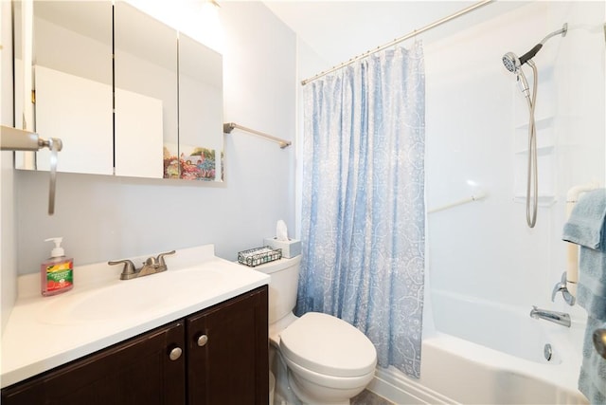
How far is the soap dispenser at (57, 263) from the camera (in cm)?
70.7
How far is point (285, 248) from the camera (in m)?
1.337
